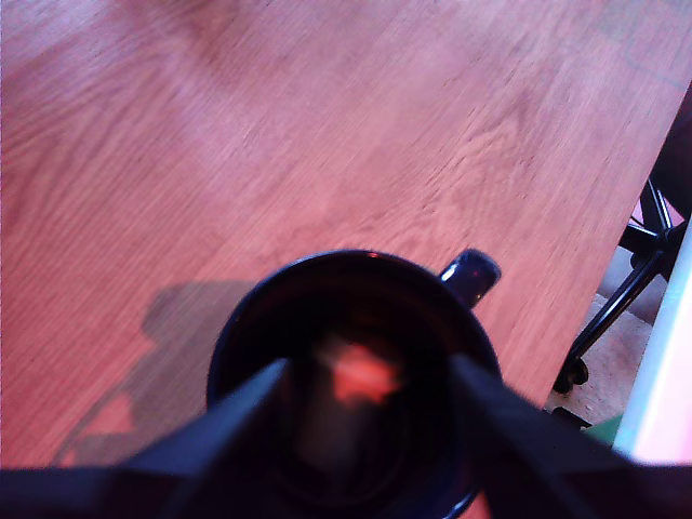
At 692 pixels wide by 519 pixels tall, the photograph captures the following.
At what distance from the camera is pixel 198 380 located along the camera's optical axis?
221 mm

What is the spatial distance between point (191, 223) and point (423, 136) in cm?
14.3

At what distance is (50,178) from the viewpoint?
25.5 cm

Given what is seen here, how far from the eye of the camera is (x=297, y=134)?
0.284m

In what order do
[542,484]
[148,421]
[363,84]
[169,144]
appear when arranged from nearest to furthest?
[542,484]
[148,421]
[169,144]
[363,84]

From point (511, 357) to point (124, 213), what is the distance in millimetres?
207

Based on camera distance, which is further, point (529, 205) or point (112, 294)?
point (529, 205)

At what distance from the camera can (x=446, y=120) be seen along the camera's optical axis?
0.987 ft

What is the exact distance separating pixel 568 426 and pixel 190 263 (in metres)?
0.195

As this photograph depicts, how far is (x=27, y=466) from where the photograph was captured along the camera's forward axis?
0.652 feet

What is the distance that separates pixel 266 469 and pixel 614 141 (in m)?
0.298

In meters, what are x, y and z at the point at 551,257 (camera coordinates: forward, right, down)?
(0.268, 0.113, -0.001)

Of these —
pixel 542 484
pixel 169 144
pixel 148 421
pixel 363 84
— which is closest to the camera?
pixel 542 484

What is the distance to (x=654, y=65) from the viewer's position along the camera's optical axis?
0.343 meters

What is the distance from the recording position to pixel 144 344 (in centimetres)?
22.5

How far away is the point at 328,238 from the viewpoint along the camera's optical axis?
25.8 centimetres

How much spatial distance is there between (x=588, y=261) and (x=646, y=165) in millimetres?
85

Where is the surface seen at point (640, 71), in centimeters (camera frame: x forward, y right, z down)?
(33.8, 20.3, -12.9)

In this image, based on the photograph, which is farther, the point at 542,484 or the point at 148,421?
the point at 148,421

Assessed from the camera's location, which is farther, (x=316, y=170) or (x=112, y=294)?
(x=316, y=170)

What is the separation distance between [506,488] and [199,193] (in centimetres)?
21.4

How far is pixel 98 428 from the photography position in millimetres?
208

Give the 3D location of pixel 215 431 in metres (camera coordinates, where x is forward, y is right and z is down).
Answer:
(0.093, -0.024, 0.032)
